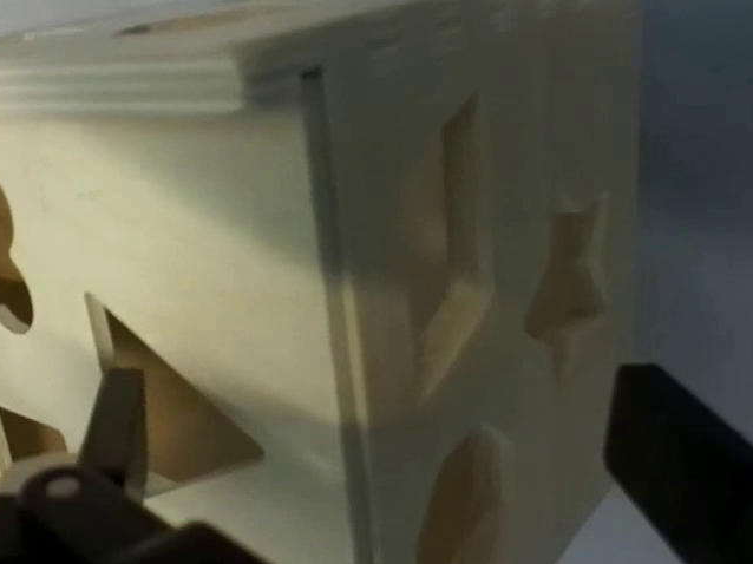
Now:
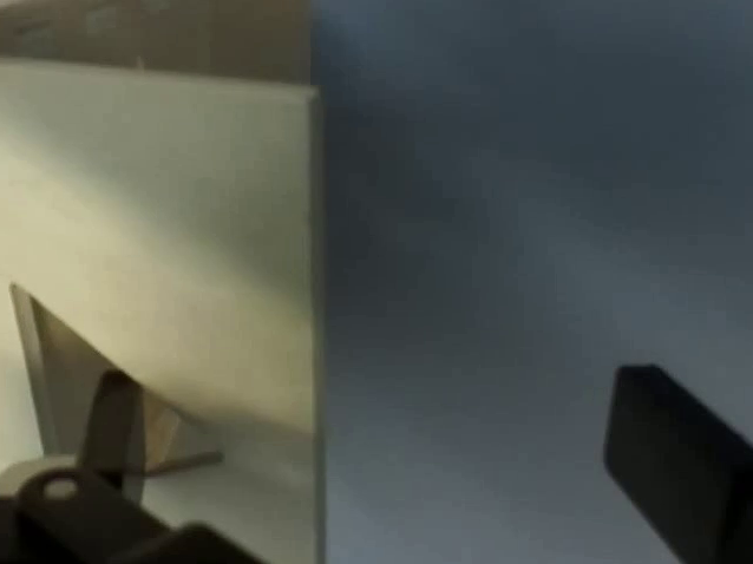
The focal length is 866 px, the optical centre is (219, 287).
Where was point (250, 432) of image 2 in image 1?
moved
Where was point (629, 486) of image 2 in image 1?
on the gripper
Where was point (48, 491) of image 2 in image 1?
on the gripper
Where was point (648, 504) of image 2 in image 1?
on the gripper
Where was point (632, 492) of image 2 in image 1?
on the gripper
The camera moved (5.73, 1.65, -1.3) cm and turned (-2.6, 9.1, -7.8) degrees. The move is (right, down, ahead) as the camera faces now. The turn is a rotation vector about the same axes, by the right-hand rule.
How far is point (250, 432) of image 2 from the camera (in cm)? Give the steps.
Match in image 1: it moved, so can't triangulate
Depth by eye ≈ 14.8 cm
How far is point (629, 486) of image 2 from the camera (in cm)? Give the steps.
Match in image 1: it moves with the camera, so can't triangulate
Depth by eye ≈ 15.4 cm
